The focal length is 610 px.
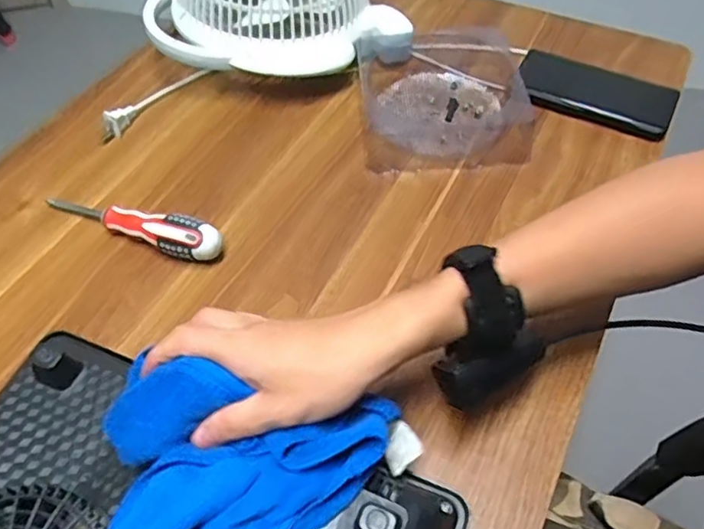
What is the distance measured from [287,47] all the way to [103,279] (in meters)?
0.305

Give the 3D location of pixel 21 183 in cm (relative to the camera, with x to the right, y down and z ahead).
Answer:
(-33.3, -8.2, 61.8)

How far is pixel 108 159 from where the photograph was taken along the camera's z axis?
633mm

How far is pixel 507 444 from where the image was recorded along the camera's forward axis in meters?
0.431

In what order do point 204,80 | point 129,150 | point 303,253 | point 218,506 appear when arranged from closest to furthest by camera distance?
point 218,506, point 303,253, point 129,150, point 204,80

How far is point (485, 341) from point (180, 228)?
0.287 m

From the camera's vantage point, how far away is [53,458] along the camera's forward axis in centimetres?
39.9

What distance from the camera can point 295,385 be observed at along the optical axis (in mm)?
344

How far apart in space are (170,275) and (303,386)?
0.244m

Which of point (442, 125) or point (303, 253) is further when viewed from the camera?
point (442, 125)

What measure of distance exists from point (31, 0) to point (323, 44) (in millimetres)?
2241

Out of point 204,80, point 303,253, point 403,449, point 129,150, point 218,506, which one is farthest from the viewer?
point 204,80

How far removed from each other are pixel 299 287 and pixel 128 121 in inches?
11.64

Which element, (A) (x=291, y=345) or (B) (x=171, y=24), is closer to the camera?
(A) (x=291, y=345)

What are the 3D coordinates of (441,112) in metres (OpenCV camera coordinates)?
(0.098, -0.168, 0.664)

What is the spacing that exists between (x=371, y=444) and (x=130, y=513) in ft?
0.440

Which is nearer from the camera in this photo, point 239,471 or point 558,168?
point 239,471

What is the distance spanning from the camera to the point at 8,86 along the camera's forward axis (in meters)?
2.228

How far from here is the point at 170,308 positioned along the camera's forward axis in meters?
0.518

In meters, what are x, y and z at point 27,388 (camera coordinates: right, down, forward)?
(-0.226, 0.087, 0.429)

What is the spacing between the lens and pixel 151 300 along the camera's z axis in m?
0.524

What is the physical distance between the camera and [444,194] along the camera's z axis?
58.0cm

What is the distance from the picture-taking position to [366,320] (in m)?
0.349
